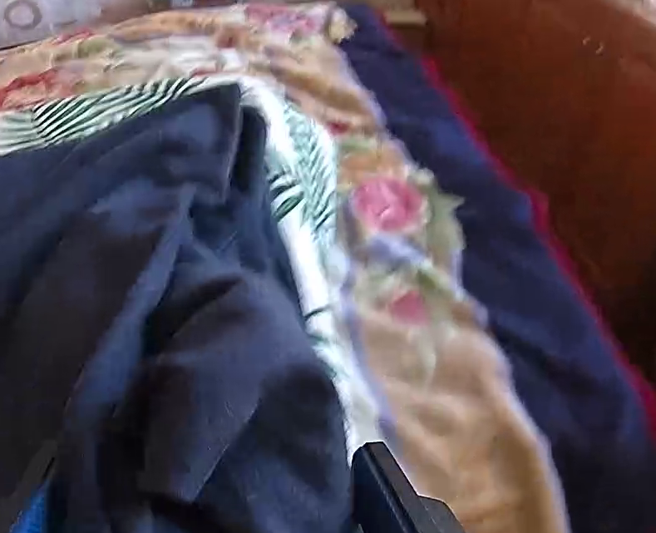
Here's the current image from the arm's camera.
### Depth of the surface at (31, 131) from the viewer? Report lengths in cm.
Maybe 32.4 centimetres.

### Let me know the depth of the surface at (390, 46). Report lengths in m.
1.131 metres, roughly.

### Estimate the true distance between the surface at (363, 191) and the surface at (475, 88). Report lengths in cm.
Around 118.8 centimetres.

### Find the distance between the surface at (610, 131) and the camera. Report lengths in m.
It's about 1.120 metres away.

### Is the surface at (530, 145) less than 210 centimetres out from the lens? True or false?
true

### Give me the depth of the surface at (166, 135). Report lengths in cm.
Maybe 22.5 centimetres.

